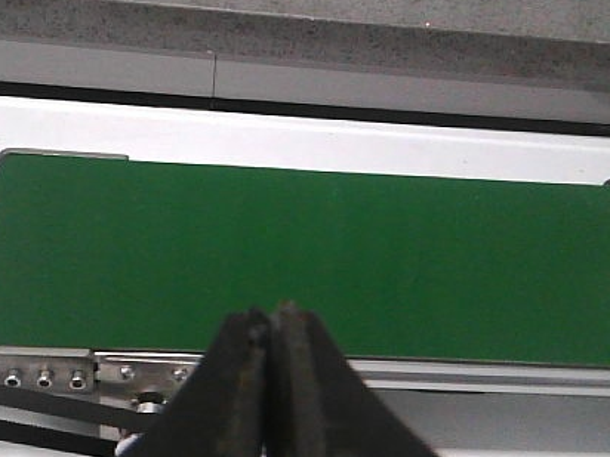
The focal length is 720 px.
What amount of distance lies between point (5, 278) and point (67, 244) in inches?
1.47

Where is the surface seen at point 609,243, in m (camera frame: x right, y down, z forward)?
(0.181, 0.008, 0.446)

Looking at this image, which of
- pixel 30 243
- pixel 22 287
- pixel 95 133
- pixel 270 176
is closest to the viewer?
pixel 22 287

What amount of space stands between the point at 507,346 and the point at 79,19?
0.404 m

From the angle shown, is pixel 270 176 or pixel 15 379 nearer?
pixel 15 379

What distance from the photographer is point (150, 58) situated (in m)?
0.600

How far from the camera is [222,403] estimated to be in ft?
0.286

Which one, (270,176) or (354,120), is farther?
(354,120)

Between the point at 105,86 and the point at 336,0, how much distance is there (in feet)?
0.692

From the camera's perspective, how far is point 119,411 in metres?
0.333

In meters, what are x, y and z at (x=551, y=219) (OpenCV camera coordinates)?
(0.151, -0.006, 0.456)

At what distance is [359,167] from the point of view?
59.4 centimetres

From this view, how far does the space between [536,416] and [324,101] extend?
1.070 feet

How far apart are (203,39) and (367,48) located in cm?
13.5

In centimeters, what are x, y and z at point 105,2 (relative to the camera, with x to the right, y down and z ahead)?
(-15.5, -17.7, 55.3)

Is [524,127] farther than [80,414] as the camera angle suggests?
Yes

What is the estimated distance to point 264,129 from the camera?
2.027ft

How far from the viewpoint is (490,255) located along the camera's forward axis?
0.423 m

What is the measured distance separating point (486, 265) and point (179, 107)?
0.336m

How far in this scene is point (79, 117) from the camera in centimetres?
59.3

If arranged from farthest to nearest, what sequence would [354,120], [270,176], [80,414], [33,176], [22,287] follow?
1. [354,120]
2. [270,176]
3. [33,176]
4. [22,287]
5. [80,414]

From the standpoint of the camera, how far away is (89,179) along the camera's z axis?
16.82 inches

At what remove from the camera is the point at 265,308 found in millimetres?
368
